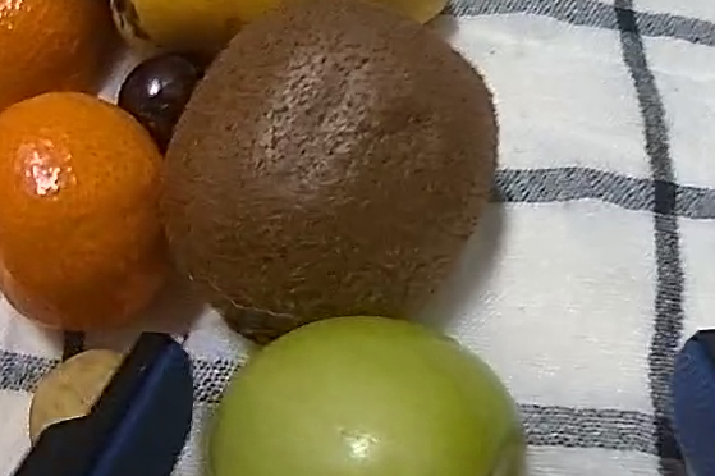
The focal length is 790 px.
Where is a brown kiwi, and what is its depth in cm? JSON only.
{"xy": [329, 169], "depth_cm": 12.2}
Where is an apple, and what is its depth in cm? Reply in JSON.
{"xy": [365, 458], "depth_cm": 9.6}
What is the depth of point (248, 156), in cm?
12.4
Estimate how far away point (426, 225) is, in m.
0.13
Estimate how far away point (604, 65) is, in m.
0.19
